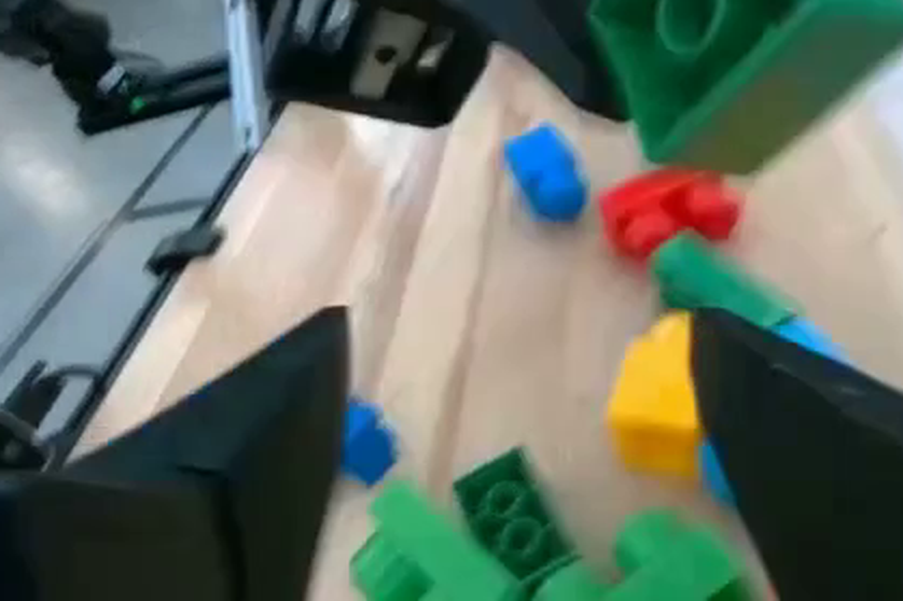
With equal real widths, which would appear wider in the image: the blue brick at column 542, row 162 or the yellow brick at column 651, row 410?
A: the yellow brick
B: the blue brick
A
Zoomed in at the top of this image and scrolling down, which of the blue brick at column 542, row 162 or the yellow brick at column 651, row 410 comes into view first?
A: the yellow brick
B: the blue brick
B
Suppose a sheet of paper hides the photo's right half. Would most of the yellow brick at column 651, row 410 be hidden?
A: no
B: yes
B
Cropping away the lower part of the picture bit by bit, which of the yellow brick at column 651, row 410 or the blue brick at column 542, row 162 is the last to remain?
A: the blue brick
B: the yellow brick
A
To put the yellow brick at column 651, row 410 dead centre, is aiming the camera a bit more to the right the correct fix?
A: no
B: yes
B
